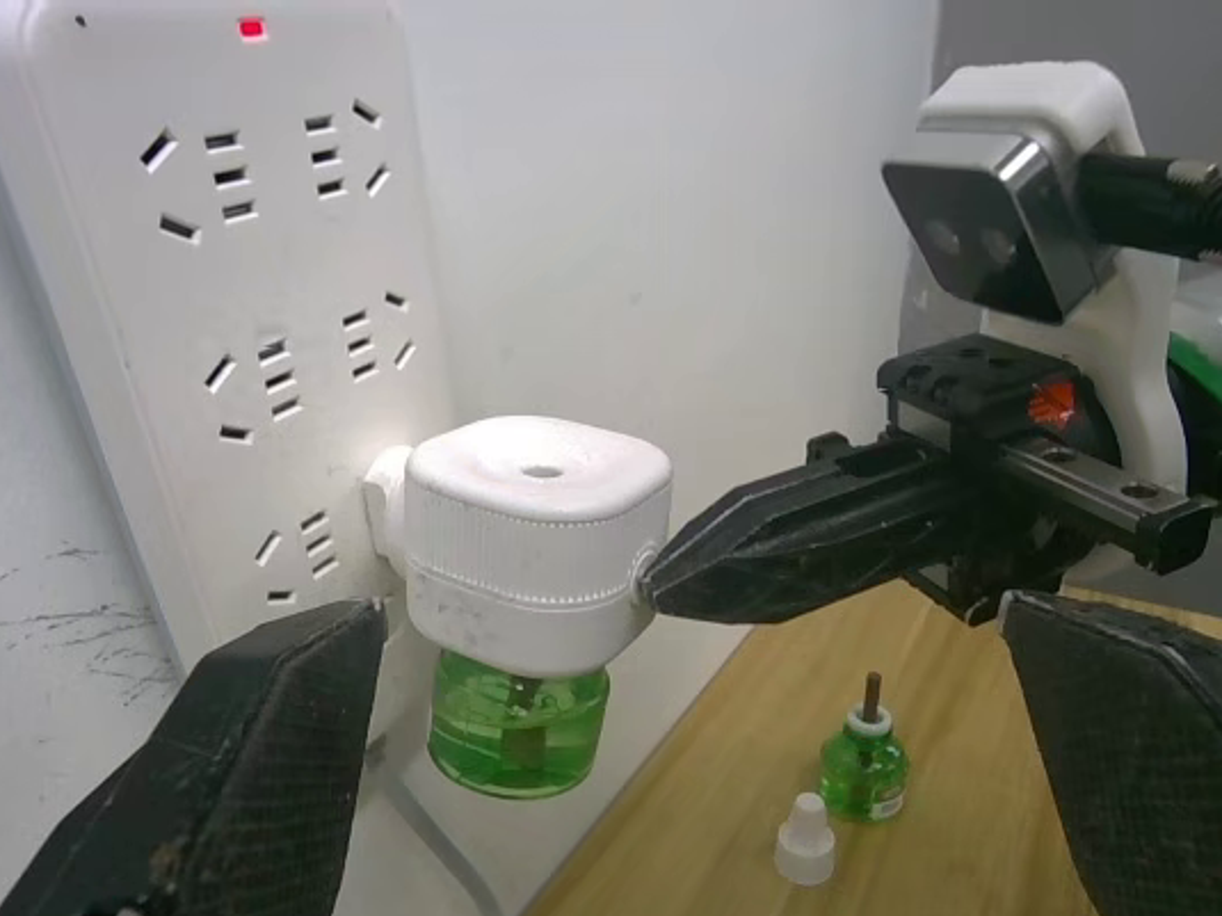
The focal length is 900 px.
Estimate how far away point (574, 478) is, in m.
0.180
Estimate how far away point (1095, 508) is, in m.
0.168
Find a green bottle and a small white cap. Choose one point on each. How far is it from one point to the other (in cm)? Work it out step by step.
Green bottle: pixel (864, 759), depth ≈ 42.7 cm
Small white cap: pixel (802, 839), depth ≈ 38.6 cm
Offset in the image plane ≈ 4.5 cm
Depth offset = 42.7 - 38.6 = 4.1 cm
Straight-line distance = √(offset in the image plane² + depth offset²) = √(4.5² + 4.1²) = 6.1 cm
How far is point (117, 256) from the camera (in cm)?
15.4
